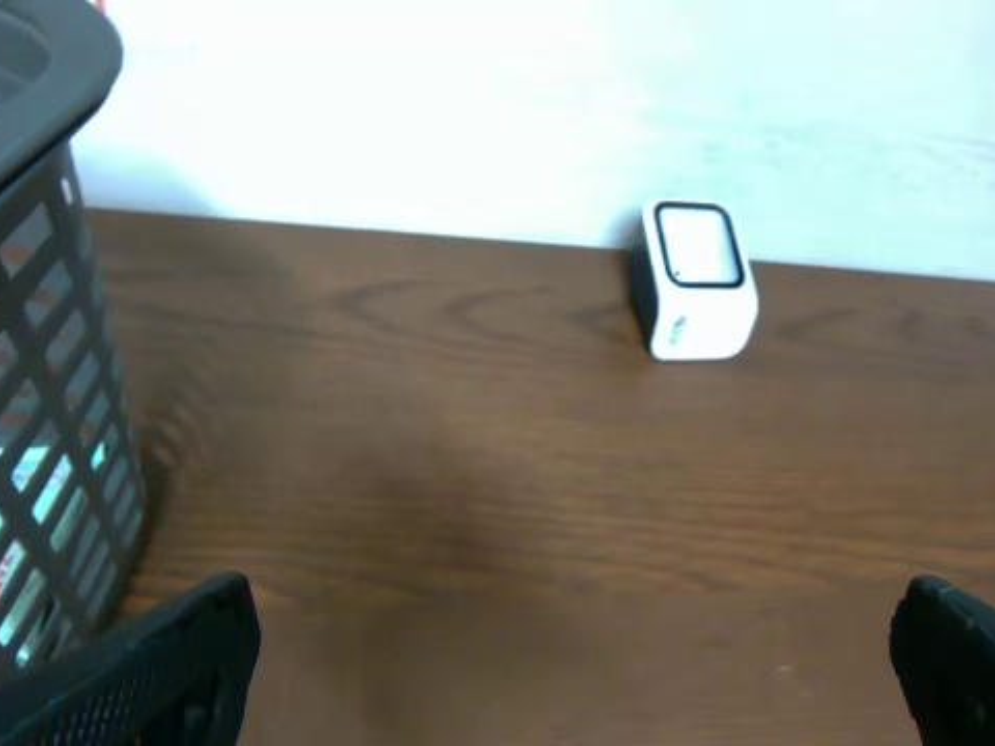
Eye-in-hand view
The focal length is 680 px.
Say the depth of the grey basket located at (19,448). Answer in inches. Roughly is fine. Don't use digits.
=> Nine inches.
The grey basket located at (19,448), relative to the gripper: left side or right side?
=> Left.
